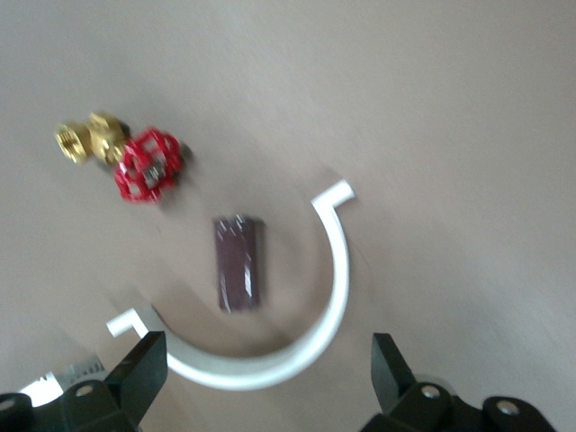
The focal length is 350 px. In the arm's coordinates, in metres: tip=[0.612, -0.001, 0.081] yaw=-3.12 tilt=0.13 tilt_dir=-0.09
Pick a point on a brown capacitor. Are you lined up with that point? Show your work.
Brown capacitor: at (237, 231)
Where the gripper would land: (292, 297)
Offset right in the image ≈ -0.031 m
Offset up in the image ≈ 0.051 m
Image right, in the arm's axes = (cos(yaw), sin(yaw)) = (cos(-3.12), sin(-3.12)) = (-1.000, -0.022)
Image up, in the arm's axes = (-sin(yaw), cos(yaw)) = (0.022, -1.000)
Move = offset right × image right + offset up × image up = -0.031 × (-1.000, -0.022) + 0.051 × (0.022, -1.000) = (0.032, -0.050) m
New position = tip + move = (0.612, -0.001) + (0.032, -0.050) = (0.644, -0.051) m
Distance to move = √(0.032² + (-0.050)²) = 0.059 m
Lined up (within 0.02 m)? 0.059 ≥ 0.02, so no
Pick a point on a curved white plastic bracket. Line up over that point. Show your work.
Curved white plastic bracket: at (209, 369)
Where the gripper would land: (292, 297)
Offset right in the image ≈ -0.059 m
Offset up in the image ≈ -0.050 m
Image right, in the arm's axes = (cos(yaw), sin(yaw)) = (cos(-3.12), sin(-3.12)) = (-1.000, -0.022)
Image up, in the arm's axes = (-sin(yaw), cos(yaw)) = (0.022, -1.000)
Move = offset right × image right + offset up × image up = -0.059 × (-1.000, -0.022) + (-0.050) × (0.022, -1.000) = (0.058, 0.051) m
New position = tip + move = (0.612, -0.001) + (0.058, 0.051) = (0.670, 0.050) m
Distance to move = √(0.058² + 0.051²) = 0.077 m
Lined up to begin with (within 0.02 m)? 0.077 ≥ 0.02, so no
